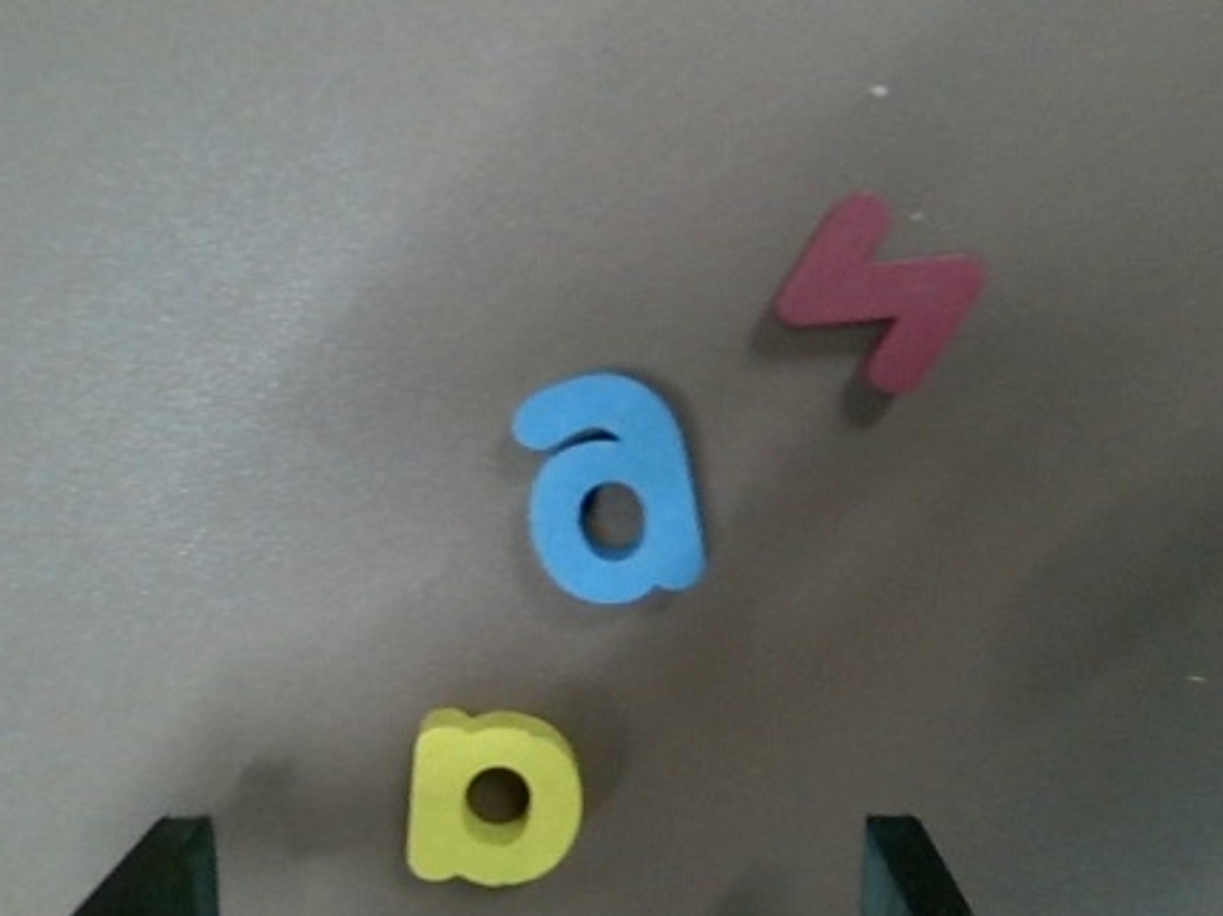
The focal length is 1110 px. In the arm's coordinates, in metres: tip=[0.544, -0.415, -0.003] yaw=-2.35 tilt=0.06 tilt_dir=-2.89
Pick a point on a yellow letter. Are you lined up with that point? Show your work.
Yellow letter: pixel (479, 851)
Going straight down, the gripper lands at: (542, 836)
Gap right in the image ≈ -0.010 m
Gap up in the image ≈ -0.001 m
Image right, in the arm's axes = (cos(yaw), sin(yaw)) = (cos(-2.35), sin(-2.35)) = (-0.703, -0.711)
Image up, in the arm's axes = (-sin(yaw), cos(yaw)) = (0.711, -0.703)
Move = gap right × image right + gap up × image up = -0.010 × (-0.703, -0.711) + (-0.001) × (0.711, -0.703) = (0.006, 0.008) m
Target = tip + move = (0.544, -0.415) + (0.006, 0.008) = (0.550, -0.407) m
Length of the move = √(0.006² + 0.008²) = 0.010 m
Lined up (within 0.02 m)? 0.010 < 0.02, so yes
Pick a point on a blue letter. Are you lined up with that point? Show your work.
Blue letter: pixel (607, 428)
Going straight down, the gripper lands at: (542, 836)
Gap right in the image ≈ 0.011 m
Gap up in the image ≈ 0.061 m
Image right, in the arm's axes = (cos(yaw), sin(yaw)) = (cos(-2.35), sin(-2.35)) = (-0.703, -0.711)
Image up, in the arm's axes = (-sin(yaw), cos(yaw)) = (0.711, -0.703)
Move = gap right × image right + gap up × image up = 0.011 × (-0.703, -0.711) + 0.061 × (0.711, -0.703) = (0.036, -0.051) m
Target = tip + move = (0.544, -0.415) + (0.036, -0.051) = (0.580, -0.466) m
Length of the move = √(0.036² + (-0.051)²) = 0.062 m
Lined up (within 0.02 m)? 0.062 ≥ 0.02, so no
